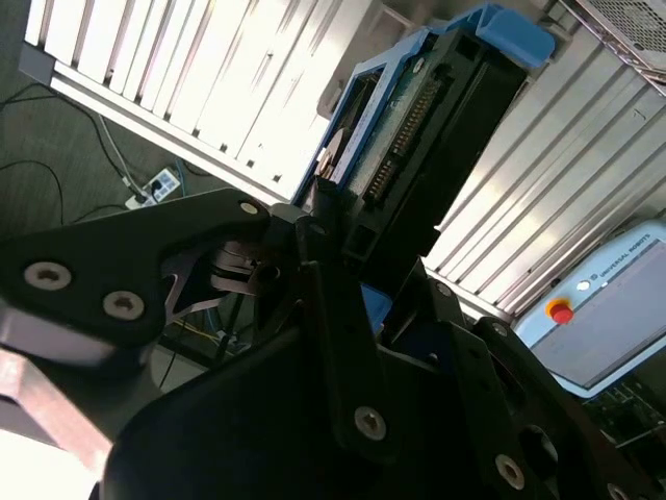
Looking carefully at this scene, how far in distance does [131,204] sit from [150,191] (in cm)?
10.5

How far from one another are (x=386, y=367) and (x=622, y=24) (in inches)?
17.70

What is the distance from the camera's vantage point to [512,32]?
0.106m

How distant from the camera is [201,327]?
1.743 metres

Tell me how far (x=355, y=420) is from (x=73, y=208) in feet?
5.914

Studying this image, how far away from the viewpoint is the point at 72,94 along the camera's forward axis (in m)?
0.517

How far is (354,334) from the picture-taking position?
0.268ft

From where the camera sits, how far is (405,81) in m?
0.145

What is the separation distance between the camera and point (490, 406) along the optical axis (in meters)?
0.082

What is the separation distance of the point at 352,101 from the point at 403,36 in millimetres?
284

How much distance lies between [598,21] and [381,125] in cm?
40.4

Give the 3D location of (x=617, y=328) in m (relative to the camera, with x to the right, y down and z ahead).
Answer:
(0.449, 0.126, 0.640)

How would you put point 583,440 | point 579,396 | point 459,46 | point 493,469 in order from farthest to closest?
point 579,396
point 459,46
point 583,440
point 493,469

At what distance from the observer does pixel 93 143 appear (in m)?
1.430

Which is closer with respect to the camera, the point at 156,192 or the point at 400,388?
the point at 400,388

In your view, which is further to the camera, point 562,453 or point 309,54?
point 309,54

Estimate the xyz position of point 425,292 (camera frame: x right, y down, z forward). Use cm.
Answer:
(2.8, 1.3, 12.4)

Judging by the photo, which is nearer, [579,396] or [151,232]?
[151,232]

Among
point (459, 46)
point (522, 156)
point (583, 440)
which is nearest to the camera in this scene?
point (583, 440)

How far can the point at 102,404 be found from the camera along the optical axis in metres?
0.063

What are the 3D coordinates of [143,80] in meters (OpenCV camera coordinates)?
(-0.234, -0.208, 0.509)

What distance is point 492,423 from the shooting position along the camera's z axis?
78mm

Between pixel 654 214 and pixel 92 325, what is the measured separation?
70.9 cm
